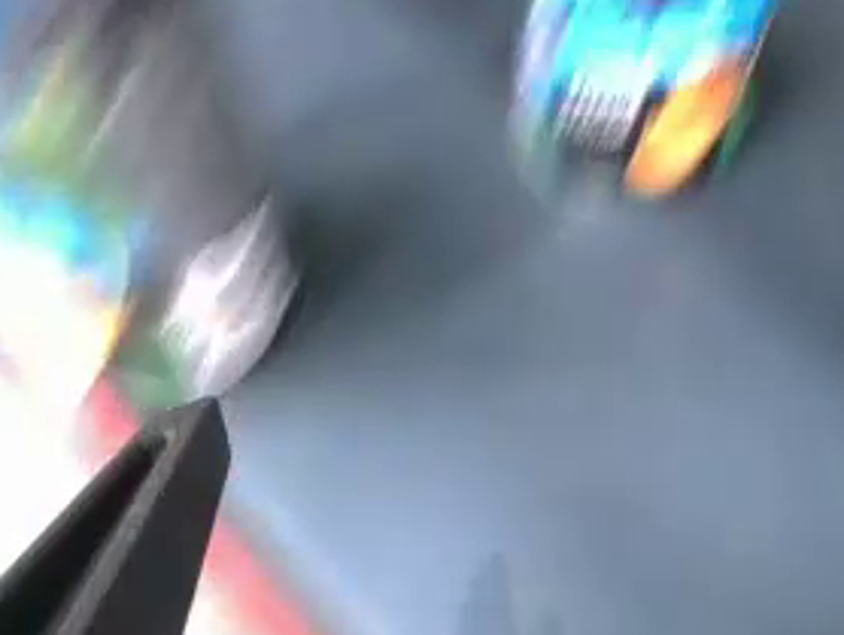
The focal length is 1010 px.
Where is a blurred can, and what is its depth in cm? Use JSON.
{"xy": [645, 59], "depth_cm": 23.7}
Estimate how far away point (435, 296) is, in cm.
25.5
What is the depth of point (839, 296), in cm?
25.8
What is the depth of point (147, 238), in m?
0.19
